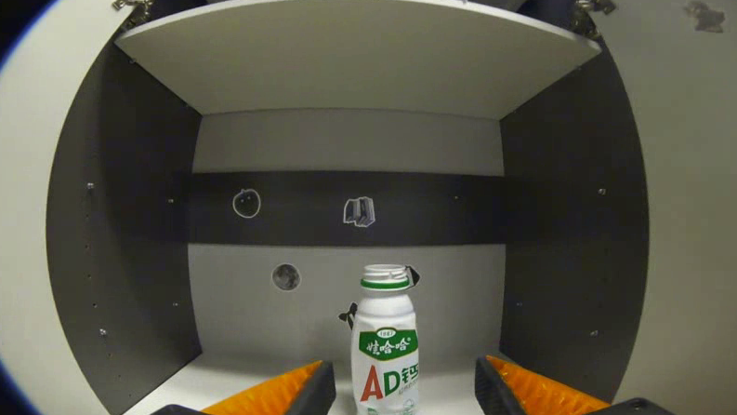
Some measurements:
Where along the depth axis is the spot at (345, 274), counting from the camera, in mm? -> The spot at (345, 274) sits about 436 millimeters away.
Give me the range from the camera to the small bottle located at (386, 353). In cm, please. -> Close to 20.8 centimeters.
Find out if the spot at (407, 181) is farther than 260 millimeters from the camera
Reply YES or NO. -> YES.
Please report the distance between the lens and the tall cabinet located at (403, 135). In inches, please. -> I'd say 18.3 inches.
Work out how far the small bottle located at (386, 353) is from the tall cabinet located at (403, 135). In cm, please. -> ~36.9 centimeters
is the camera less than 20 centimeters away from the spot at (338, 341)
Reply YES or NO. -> NO.
